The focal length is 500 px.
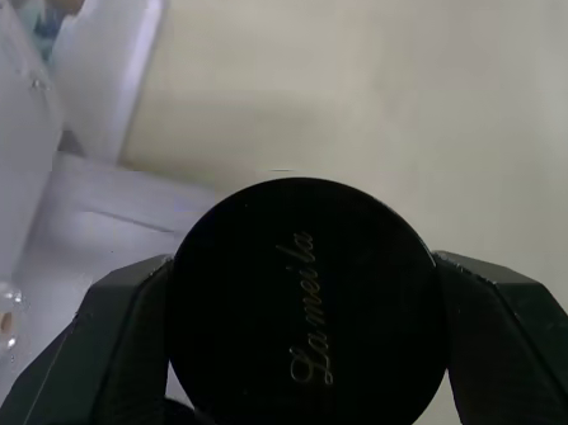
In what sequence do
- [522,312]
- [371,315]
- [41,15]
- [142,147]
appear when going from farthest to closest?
1. [142,147]
2. [41,15]
3. [371,315]
4. [522,312]

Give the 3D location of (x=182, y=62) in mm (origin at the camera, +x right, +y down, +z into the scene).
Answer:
(-55, -80, 265)

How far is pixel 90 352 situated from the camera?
0.060m

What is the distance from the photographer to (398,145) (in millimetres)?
248

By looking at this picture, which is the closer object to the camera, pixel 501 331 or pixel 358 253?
pixel 501 331

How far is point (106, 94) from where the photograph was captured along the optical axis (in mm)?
215

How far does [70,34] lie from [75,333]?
0.531 feet

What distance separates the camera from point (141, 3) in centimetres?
24.2

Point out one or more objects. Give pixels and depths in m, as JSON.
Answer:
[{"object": "round flat black compact", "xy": [305, 317], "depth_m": 0.086}]

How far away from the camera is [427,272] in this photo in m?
0.091

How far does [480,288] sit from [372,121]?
0.188 meters

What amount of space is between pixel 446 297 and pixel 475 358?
14 millimetres

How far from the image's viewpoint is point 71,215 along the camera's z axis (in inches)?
6.88

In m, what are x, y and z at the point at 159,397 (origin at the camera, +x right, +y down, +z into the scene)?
(-0.021, 0.031, 0.081)

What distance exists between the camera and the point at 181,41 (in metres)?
0.271

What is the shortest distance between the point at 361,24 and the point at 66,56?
164mm

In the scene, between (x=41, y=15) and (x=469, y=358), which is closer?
(x=469, y=358)

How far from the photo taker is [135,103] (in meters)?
0.245
